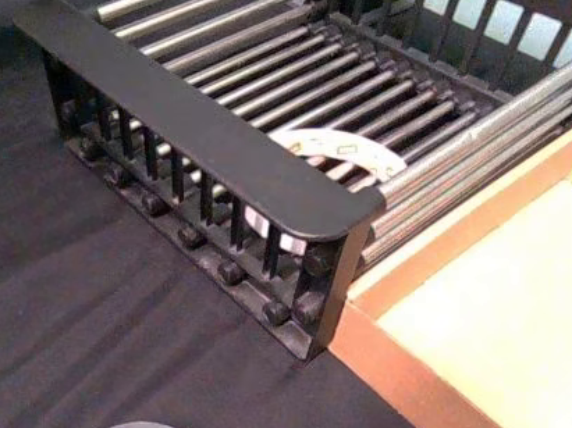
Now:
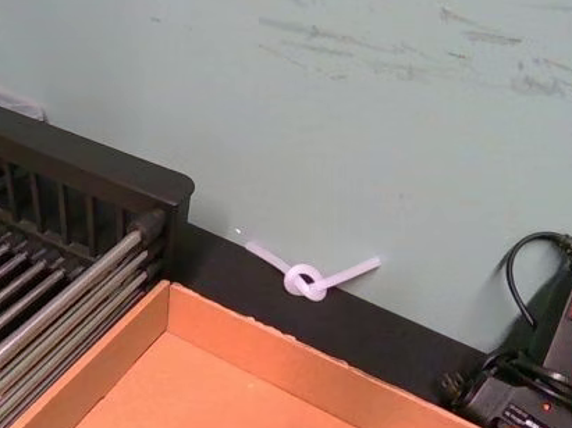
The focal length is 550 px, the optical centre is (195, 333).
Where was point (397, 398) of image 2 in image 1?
out of view
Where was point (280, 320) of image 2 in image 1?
out of view
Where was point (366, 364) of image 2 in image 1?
out of view
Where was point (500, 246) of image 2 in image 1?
out of view
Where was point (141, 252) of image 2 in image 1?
out of view
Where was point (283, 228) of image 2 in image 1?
out of view
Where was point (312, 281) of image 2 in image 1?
out of view
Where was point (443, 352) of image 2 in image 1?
out of view
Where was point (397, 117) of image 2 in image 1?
out of view
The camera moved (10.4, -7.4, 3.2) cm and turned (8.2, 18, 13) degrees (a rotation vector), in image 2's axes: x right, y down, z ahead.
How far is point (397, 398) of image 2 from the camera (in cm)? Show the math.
In image 1: out of view, so can't triangulate
Estimated depth ≈ 28.1 cm
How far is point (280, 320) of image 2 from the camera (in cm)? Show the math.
In image 1: out of view, so can't triangulate
Estimated depth ≈ 36.6 cm
